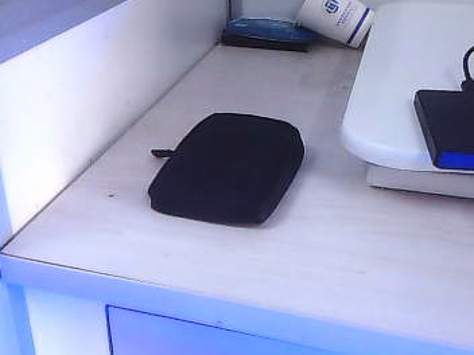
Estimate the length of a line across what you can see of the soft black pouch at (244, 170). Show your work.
Physical size ≈ 10.5 cm
Endpoints: (169, 159), (293, 177)
Size in pixels = √((293 - 169)² + (177 - 159)²) = 125 px
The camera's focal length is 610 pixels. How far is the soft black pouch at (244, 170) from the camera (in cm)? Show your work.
Distance from the camera = focal length × physical size / size in pixels = 610 × 10.5 / 125 = 51.2 cm
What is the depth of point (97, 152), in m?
0.579
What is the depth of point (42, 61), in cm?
47.5
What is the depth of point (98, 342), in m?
0.625
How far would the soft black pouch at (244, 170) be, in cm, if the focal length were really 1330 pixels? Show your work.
Distance from the camera = focal length × physical size / size in pixels = 1330 × 10.5 / 125 = 111.7 cm
